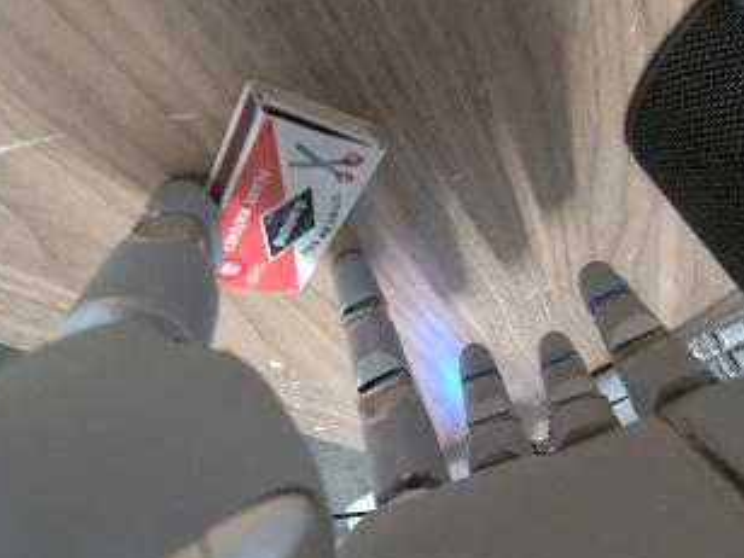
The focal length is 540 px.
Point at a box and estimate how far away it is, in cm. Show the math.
Position in the image: (298, 158)
Endpoints: (246, 287), (319, 106)
Size in pixels = sqrt((319 - 246)**2 + (287 - 106)**2) = 195 px
Actual size ~ 4.7 cm
Distance from the camera = focal length * actual size / size in pixels = 540 * 4.7 / 195 = 13.0 cm
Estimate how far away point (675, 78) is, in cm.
16.7
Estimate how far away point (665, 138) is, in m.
0.17
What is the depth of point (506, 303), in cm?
26.2
